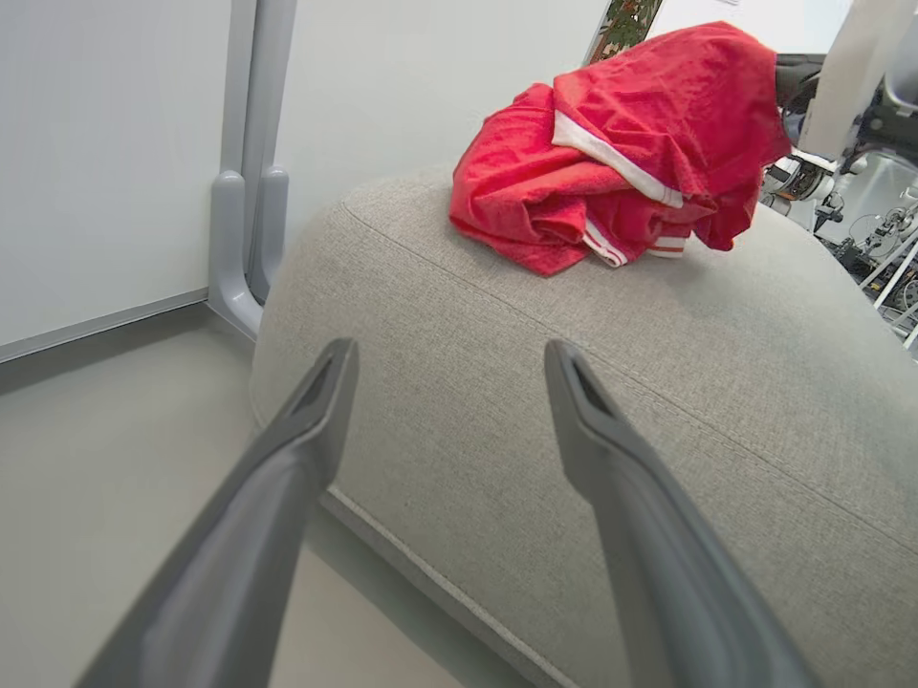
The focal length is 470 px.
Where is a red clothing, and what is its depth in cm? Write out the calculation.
Location: (613, 168)
Opposite edges: (454, 181), (781, 126)
Span in the image = √((781 − 454)² + (181 − 126)²) = 332 px
Physical span ≈ 20.8 cm
Depth = focal length × physical span / span in the image = 470 × 20.8 / 332 = 29.4 cm
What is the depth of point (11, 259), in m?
0.429
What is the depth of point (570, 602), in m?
0.308
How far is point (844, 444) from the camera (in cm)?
25.8
